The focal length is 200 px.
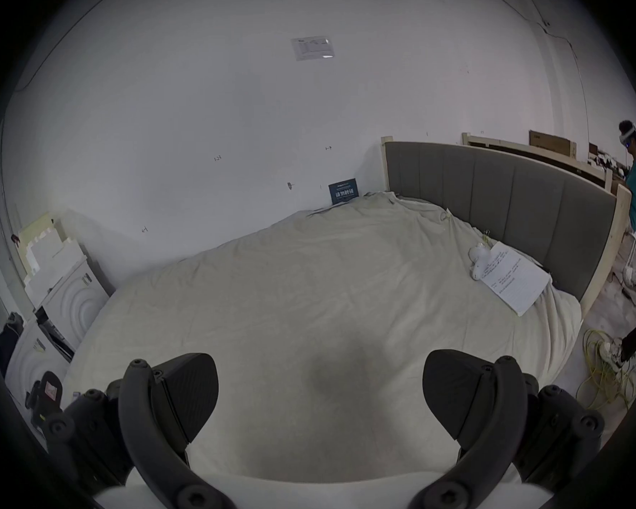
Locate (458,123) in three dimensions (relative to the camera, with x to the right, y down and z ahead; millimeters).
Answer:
(1105, -1047, 1137)

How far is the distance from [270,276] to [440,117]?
5.158 feet

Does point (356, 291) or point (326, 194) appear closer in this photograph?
point (356, 291)

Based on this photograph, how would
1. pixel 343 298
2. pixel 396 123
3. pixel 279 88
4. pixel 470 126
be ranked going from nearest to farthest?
1. pixel 343 298
2. pixel 279 88
3. pixel 396 123
4. pixel 470 126

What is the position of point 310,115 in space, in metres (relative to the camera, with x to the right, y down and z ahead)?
(-0.048, -0.773, 0.964)

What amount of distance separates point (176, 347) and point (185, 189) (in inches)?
34.81

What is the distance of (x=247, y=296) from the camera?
2.053ft

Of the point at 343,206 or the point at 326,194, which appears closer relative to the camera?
the point at 343,206

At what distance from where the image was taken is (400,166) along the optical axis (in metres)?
0.95

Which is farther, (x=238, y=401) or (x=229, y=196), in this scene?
(x=229, y=196)

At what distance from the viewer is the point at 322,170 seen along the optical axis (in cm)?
113.2

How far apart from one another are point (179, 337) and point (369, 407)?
1.886ft

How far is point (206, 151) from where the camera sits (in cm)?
91.8

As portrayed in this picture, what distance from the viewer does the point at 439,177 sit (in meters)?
0.69

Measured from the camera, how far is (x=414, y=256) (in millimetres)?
587

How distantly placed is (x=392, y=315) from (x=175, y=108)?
1.38 meters

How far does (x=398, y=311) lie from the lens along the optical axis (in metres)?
0.45

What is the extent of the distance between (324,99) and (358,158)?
0.41 metres

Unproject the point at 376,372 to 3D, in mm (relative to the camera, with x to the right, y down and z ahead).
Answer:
(114, 233, 347)

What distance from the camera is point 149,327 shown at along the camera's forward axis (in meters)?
0.57

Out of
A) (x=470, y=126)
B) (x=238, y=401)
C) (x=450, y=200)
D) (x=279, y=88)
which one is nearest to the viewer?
(x=238, y=401)

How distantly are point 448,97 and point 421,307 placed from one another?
1.61 m

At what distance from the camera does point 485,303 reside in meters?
0.38
